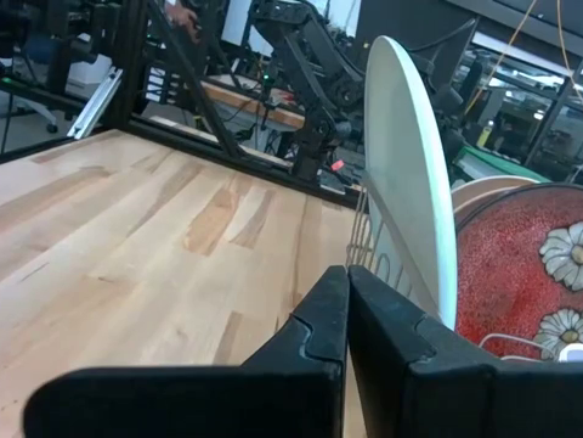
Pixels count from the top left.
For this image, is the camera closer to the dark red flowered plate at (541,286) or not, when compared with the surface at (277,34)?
Yep.
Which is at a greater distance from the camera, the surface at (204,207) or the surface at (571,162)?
The surface at (571,162).
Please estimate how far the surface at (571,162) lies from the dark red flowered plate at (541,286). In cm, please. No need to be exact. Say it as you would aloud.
Four hundred twenty-one centimetres.
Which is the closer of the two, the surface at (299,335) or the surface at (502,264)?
The surface at (299,335).
